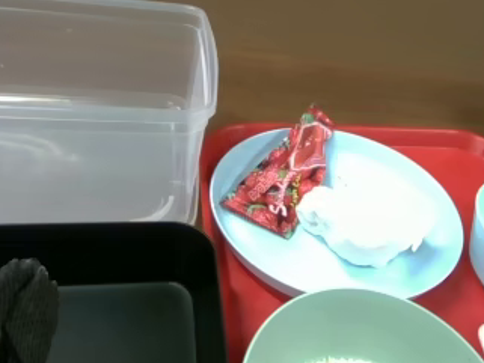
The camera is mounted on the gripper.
Prompt: For alignment with the green bowl at pixel column 352, row 330, what lateral step should the arm take?
Response: About 33mm right.

Prompt: On the wrist camera, does the arm need to shift up or down to be pointed dead at the green bowl at pixel column 352, row 330?
Response: Down in the wrist-cam view.

Prompt: Quick one: depth of the green bowl at pixel column 352, row 330?
Response: 255mm or so.

